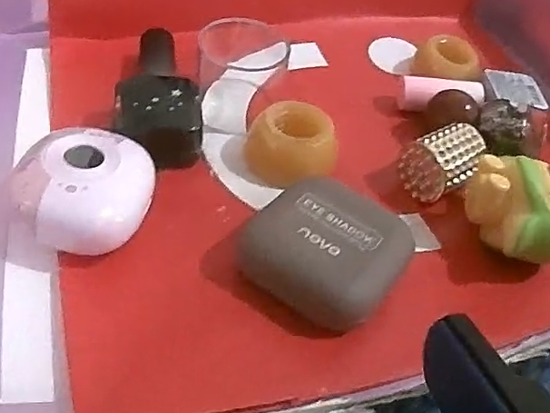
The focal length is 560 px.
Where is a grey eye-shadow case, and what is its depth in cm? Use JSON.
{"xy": [325, 252], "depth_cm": 16.3}
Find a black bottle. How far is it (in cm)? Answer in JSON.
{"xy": [158, 117], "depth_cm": 20.7}
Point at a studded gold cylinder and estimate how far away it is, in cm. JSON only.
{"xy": [443, 162], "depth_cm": 19.6}
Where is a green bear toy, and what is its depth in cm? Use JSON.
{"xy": [529, 206], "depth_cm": 16.7}
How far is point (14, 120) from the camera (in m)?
0.232
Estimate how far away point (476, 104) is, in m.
0.226
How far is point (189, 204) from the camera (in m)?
0.202
